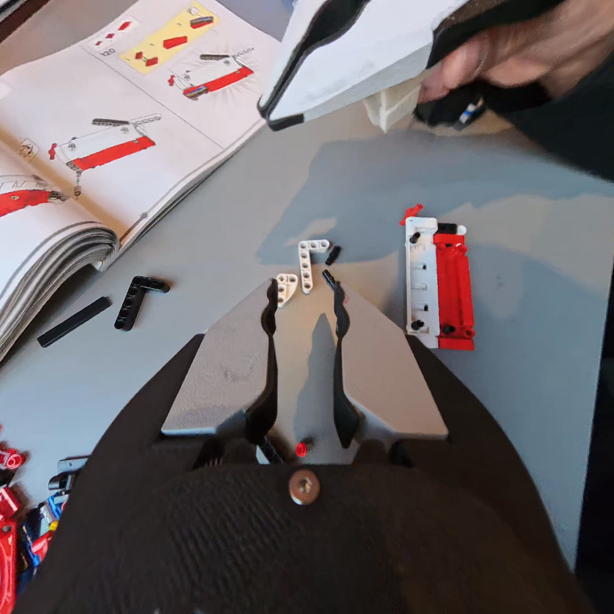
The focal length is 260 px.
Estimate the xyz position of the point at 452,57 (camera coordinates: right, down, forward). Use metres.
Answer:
(0.069, -0.118, 0.122)

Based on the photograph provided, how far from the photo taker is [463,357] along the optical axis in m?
0.18

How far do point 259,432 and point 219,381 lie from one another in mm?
19

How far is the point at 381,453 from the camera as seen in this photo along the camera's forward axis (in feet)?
0.19

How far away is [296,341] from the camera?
0.601 feet

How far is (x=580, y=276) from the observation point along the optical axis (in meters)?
0.20

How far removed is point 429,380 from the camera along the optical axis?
77 mm

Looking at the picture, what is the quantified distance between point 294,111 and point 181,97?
0.652 ft

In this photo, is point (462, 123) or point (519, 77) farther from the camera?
point (462, 123)

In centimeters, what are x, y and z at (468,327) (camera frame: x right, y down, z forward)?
(11.3, 1.4, 18.1)

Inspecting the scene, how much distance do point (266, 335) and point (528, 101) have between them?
0.25 metres

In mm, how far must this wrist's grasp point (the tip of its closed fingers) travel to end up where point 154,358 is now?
118

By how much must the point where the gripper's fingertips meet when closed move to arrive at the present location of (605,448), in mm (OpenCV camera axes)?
(203, 111, 23)

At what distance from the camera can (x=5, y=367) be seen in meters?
0.17

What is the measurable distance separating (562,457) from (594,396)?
0.166ft

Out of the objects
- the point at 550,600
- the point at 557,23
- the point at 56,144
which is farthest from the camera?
the point at 56,144

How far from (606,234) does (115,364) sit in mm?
394

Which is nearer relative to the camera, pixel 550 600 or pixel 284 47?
pixel 550 600

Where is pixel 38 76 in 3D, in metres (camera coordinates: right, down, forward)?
(-0.231, -0.199, 0.222)

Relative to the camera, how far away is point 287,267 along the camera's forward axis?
0.20 meters

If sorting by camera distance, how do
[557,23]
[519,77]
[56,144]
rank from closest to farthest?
[557,23] < [519,77] < [56,144]

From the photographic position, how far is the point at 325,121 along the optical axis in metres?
0.24

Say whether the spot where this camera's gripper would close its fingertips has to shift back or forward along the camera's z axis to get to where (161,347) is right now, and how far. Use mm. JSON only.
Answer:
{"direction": "forward", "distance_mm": 26}

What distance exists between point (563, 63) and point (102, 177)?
31.0 cm

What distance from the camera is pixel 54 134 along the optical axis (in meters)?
0.21

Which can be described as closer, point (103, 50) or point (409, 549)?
point (409, 549)

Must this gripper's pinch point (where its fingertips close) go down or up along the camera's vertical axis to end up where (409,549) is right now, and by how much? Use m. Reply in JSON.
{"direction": "down", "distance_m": 0.055}
